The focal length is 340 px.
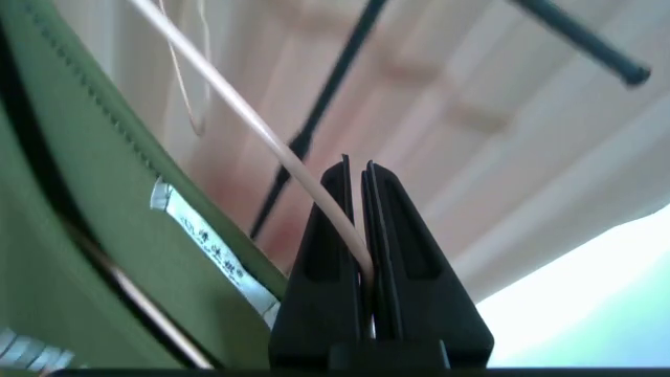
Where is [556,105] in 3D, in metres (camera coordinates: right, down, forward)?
(0.443, -0.167, 0.670)

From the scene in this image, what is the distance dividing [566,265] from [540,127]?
39.0 cm

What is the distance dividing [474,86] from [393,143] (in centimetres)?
20.4

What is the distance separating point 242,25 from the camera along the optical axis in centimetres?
58.1

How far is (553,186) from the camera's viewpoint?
743 mm

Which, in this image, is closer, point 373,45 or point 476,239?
point 373,45

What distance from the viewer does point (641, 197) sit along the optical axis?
2.285ft

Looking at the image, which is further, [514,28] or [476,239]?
[476,239]

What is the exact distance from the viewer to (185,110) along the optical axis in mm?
717

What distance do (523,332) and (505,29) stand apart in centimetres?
86.8

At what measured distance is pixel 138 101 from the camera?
0.696 meters

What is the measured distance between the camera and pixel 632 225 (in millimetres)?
730

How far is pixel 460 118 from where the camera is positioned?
2.369 feet

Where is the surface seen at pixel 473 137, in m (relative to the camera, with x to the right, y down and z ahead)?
(0.314, -0.116, 0.758)

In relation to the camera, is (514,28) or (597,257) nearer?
(514,28)

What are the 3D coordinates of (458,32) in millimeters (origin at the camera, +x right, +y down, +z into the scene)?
(217, -272, 587)

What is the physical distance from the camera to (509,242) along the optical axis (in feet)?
2.844

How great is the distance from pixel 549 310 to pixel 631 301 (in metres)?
0.192

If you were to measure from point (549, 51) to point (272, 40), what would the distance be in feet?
1.629

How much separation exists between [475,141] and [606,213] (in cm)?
32.2

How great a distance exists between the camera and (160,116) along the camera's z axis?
72.3 centimetres
